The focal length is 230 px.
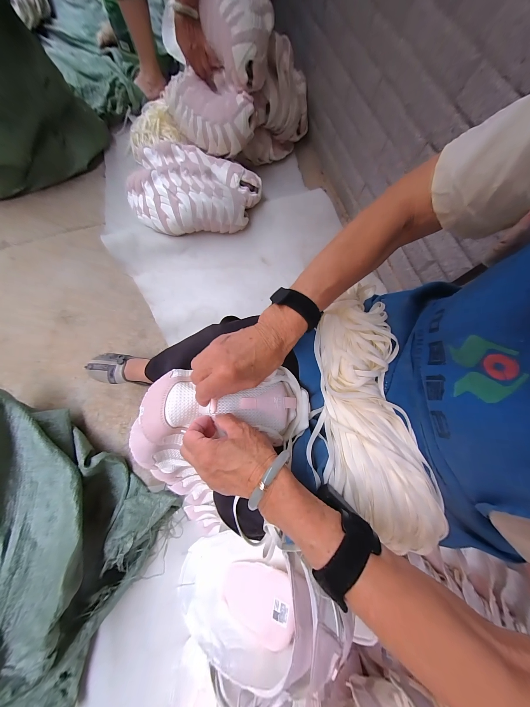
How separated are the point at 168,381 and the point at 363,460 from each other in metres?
0.275

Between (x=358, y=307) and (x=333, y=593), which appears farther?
(x=358, y=307)

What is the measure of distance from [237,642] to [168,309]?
773 mm

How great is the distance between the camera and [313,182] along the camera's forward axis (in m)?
0.995

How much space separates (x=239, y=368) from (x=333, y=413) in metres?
0.177

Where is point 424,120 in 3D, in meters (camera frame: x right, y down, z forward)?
(0.373, -0.545, 0.532)

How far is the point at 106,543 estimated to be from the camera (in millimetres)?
534

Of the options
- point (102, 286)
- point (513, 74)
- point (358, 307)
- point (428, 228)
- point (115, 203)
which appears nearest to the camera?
point (428, 228)

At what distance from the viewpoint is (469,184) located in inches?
7.52

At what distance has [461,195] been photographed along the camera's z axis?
19.9 cm

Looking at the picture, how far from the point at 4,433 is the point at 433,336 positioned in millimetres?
894

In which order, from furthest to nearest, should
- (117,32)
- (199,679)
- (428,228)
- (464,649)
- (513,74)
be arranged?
1. (117,32)
2. (199,679)
3. (513,74)
4. (428,228)
5. (464,649)

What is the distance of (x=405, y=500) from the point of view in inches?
10.96

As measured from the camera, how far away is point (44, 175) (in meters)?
0.938

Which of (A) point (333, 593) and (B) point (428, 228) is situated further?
(B) point (428, 228)

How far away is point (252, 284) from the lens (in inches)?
32.50

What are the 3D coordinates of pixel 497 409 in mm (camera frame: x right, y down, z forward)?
(209, 51, 205)

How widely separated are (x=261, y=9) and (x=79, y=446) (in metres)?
1.281

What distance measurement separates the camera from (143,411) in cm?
28.9

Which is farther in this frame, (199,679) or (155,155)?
(155,155)

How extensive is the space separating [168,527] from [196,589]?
277 millimetres

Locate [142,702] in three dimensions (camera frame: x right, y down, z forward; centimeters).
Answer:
(-26.7, 75.9, 49.5)

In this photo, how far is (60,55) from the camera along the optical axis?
1.120m
